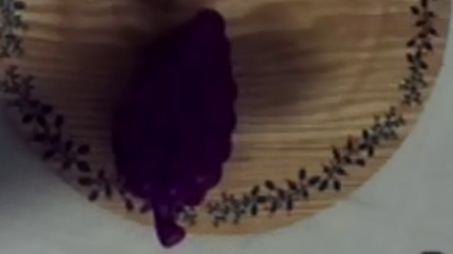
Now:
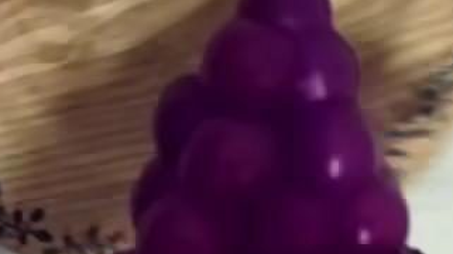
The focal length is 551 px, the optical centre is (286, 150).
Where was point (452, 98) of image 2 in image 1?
[381, 142]
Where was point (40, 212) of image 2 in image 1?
[83, 145]
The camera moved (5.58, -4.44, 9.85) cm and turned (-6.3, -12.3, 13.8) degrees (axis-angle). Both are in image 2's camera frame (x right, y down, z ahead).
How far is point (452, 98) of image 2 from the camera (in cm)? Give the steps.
Same point in image 1: (381, 142)
Lens distortion: too large to triangulate
Depth ≈ 24.3 cm
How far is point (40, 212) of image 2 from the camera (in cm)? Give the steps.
Same point in image 1: (83, 145)
Lens distortion: too large to triangulate
Depth ≈ 22.3 cm
